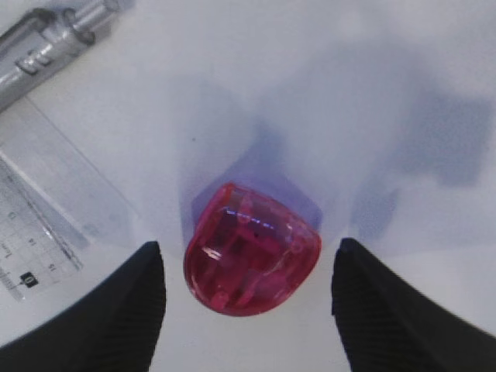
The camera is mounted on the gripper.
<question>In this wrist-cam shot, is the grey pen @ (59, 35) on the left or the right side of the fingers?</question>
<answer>left</answer>
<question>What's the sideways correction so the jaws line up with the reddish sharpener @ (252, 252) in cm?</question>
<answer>right by 0.2</answer>
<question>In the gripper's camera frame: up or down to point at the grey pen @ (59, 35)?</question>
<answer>up</answer>
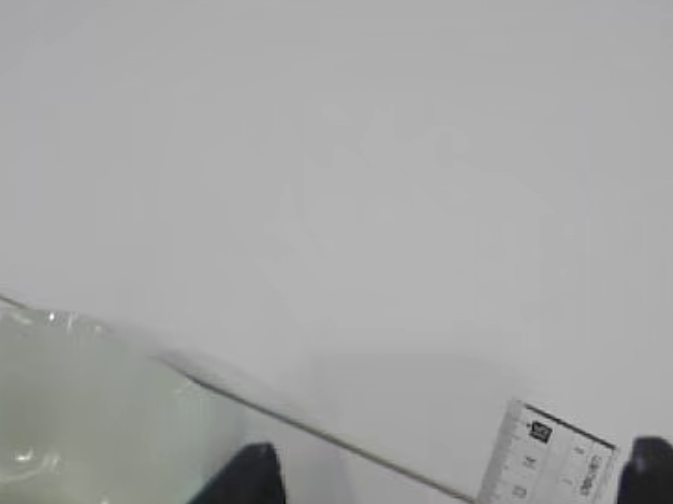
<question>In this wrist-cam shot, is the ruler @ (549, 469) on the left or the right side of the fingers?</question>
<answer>right</answer>
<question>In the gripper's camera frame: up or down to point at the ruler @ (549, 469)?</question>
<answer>down</answer>
